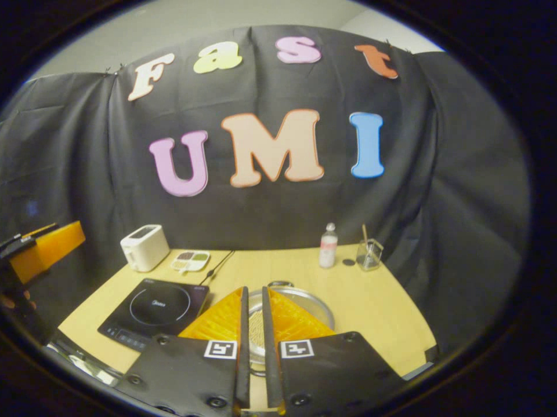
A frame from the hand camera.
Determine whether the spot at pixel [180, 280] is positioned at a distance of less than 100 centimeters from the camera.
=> yes
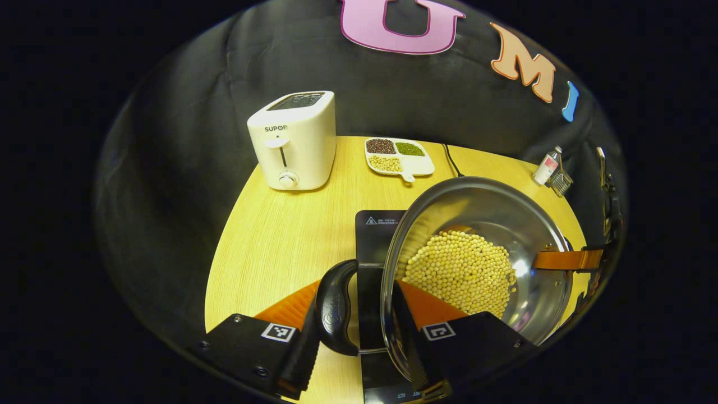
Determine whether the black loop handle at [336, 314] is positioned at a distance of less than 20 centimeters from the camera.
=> yes
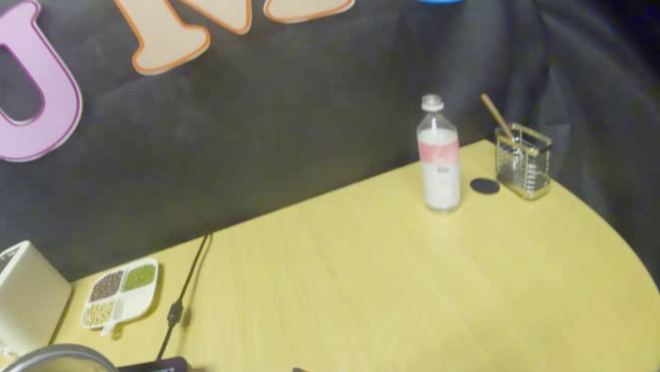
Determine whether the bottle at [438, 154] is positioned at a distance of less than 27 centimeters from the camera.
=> no
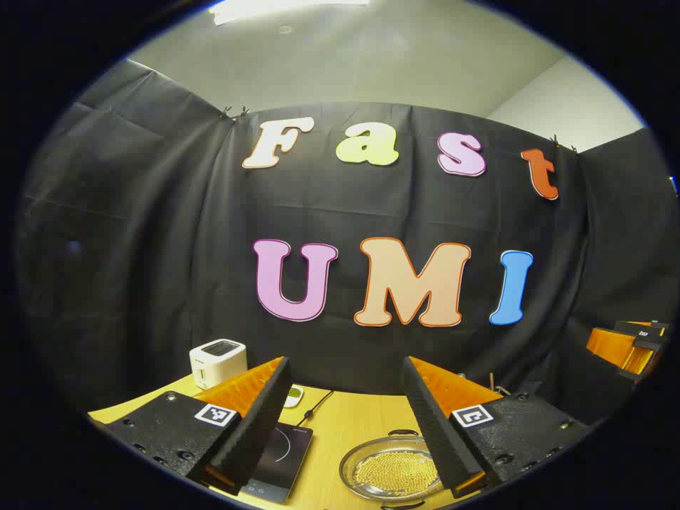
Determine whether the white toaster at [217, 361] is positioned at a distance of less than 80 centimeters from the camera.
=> yes
